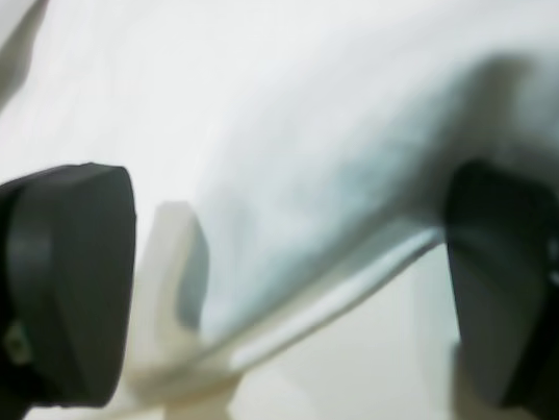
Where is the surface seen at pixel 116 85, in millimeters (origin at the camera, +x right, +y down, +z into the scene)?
(-49, -37, 178)

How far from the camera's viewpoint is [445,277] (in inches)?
5.24

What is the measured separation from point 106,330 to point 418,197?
0.235 feet

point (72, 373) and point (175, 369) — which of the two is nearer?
point (72, 373)

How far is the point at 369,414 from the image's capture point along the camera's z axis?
13.6 centimetres

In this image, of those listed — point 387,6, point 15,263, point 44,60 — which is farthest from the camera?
point 44,60

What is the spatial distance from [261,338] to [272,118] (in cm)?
5.6

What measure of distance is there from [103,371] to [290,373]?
6.5 centimetres

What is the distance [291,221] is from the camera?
5.28 inches

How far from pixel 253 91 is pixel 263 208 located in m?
0.03

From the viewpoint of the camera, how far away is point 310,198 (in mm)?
131

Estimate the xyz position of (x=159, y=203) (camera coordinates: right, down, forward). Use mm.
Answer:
(-33, -2, 161)

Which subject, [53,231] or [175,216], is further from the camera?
[175,216]

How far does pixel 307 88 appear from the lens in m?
0.14

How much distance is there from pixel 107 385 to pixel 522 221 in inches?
2.73

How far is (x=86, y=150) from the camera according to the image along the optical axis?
0.18 meters

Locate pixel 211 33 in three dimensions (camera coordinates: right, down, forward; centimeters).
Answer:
(-1.8, -4.7, 15.9)

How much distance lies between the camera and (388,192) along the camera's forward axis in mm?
125

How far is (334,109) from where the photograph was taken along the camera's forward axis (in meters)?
0.13

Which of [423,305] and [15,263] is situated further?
[423,305]

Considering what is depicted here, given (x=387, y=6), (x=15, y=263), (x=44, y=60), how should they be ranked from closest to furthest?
1. (x=15, y=263)
2. (x=387, y=6)
3. (x=44, y=60)

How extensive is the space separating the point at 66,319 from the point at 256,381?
0.08 m

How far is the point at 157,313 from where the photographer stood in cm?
15.7
